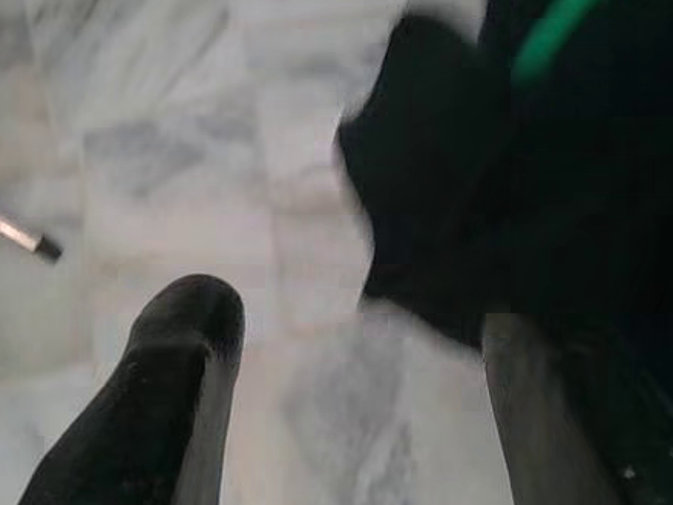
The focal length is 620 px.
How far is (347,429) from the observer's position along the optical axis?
669 millimetres

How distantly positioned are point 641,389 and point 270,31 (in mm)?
846

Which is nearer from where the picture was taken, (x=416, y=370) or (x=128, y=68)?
(x=416, y=370)

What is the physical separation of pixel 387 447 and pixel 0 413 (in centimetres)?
50.8

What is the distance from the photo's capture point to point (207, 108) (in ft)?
2.73

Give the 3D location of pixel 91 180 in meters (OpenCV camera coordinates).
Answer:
(-0.335, -0.098, 0.839)

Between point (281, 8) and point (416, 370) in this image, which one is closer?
point (416, 370)

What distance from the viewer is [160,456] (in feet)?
0.21

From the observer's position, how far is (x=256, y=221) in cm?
77.0

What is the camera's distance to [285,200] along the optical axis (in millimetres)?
769

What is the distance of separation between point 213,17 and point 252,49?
0.08m

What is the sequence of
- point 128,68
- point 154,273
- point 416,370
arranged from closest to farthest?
point 416,370 → point 154,273 → point 128,68

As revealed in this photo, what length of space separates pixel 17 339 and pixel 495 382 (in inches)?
32.98

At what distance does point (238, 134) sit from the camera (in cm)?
81.2

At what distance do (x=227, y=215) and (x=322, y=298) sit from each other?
0.17 meters

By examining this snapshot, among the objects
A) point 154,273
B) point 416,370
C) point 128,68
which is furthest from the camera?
point 128,68

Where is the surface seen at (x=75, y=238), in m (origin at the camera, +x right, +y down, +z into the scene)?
(-0.350, -0.018, 0.819)

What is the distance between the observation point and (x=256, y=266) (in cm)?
75.1

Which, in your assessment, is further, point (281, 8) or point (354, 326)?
point (281, 8)

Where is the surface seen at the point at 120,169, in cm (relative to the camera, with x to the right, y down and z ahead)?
(-29.3, -11.2, 83.4)

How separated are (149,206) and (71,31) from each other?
12.61 inches

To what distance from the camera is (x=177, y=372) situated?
0.08m

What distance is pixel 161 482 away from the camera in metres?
0.06
